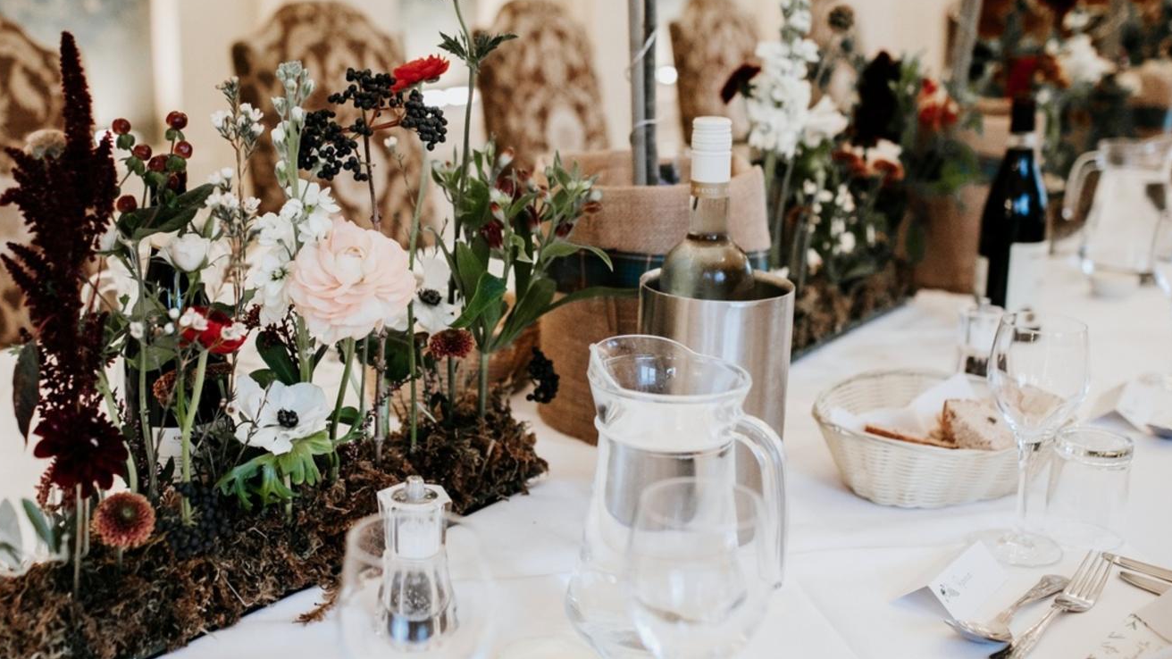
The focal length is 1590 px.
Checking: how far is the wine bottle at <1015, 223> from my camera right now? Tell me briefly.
Close to 1.98 metres.
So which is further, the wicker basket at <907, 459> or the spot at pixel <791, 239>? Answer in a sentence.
The spot at pixel <791, 239> is further away.
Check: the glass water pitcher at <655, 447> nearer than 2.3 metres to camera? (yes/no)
yes
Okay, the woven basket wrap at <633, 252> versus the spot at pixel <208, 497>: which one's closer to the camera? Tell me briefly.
Closer: the spot at pixel <208, 497>
